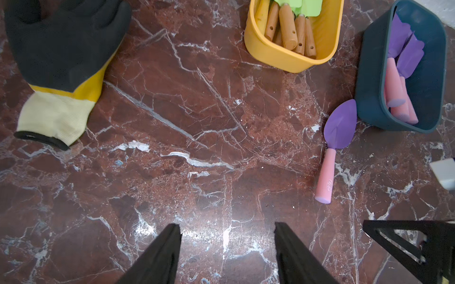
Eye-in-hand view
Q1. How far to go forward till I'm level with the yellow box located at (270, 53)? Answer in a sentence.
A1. The forward offset of the yellow box located at (270, 53) from the gripper's fingertips along the approach axis is 240mm.

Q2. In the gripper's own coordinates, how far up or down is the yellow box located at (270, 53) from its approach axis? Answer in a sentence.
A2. The up/down move of the end effector in its own frame that lines it up with the yellow box located at (270, 53) is 90mm up.

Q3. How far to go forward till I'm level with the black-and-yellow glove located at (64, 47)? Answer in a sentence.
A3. The forward offset of the black-and-yellow glove located at (64, 47) from the gripper's fingertips along the approach axis is 178mm.

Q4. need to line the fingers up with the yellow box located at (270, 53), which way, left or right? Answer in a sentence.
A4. Relative to the end effector, the yellow box located at (270, 53) falls on the right.

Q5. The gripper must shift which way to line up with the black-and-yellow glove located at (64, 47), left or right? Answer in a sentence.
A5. Horizontally, the black-and-yellow glove located at (64, 47) is offset from the gripper to the left.

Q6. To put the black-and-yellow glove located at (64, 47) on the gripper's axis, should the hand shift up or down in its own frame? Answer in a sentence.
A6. To aim directly at the black-and-yellow glove located at (64, 47), the end effector must shift, in its own frame, up.

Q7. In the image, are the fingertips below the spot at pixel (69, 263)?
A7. No.

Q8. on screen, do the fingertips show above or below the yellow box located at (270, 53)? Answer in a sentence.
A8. In the image, the fingertips are below the yellow box located at (270, 53).

